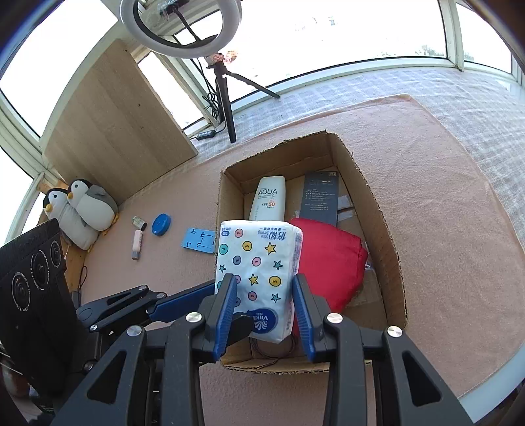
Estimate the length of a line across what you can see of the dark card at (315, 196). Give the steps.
Actual size ≈ 4.9 cm
Edges: (302, 195), (338, 199)
Size in the image = √((338 − 302)² + (199 − 195)²) = 36 px
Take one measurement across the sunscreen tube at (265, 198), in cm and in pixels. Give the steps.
Actual size ≈ 4.2 cm
Edges: (254, 198), (285, 198)
Size in the image = 285 − 254 = 31 px
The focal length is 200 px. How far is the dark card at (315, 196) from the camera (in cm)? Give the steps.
Depth = focal length × actual size ÷ size in the image = 200 × 4.9 ÷ 36 = 27.2 cm
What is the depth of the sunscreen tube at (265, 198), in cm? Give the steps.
Depth = focal length × actual size ÷ size in the image = 200 × 4.2 ÷ 31 = 27.1 cm
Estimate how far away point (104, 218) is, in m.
0.507
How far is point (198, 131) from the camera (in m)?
0.543
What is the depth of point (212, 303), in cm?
8.5
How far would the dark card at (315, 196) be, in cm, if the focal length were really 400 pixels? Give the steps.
Depth = focal length × actual size ÷ size in the image = 400 × 4.9 ÷ 36 = 54.4 cm
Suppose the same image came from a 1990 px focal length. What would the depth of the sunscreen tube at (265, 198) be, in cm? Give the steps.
Depth = focal length × actual size ÷ size in the image = 1990 × 4.2 ÷ 31 = 269.6 cm
